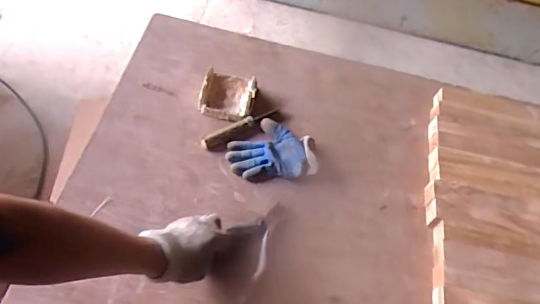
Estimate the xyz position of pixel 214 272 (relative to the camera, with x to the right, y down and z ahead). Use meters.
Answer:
(-0.093, 0.202, 0.763)

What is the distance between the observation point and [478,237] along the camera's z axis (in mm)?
833

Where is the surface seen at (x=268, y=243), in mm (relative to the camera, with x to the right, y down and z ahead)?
(-2, 162, 804)

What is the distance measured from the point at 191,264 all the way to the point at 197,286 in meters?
0.091

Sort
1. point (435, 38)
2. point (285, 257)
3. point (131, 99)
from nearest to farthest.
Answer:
point (285, 257), point (131, 99), point (435, 38)

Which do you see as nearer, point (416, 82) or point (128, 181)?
point (128, 181)

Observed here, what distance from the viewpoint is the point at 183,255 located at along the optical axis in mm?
667

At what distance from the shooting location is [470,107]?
1.008 m

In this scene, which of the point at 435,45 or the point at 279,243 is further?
the point at 435,45

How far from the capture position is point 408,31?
86.63 inches

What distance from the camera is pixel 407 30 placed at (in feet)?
7.183

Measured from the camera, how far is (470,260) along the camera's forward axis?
2.625 feet

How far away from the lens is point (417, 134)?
3.283 ft

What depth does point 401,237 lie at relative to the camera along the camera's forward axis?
0.860m

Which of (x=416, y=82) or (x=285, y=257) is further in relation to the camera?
(x=416, y=82)

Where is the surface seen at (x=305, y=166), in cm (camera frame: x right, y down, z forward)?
(6.9, 2.8, 89.2)

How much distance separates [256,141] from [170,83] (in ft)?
0.757

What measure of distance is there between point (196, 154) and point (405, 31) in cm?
163.1

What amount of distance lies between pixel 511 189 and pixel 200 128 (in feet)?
2.055

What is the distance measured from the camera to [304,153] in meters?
0.907

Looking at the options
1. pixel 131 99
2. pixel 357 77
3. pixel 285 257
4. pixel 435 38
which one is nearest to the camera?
pixel 285 257

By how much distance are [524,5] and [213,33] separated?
1.555m

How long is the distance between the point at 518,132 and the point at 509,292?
1.199 feet
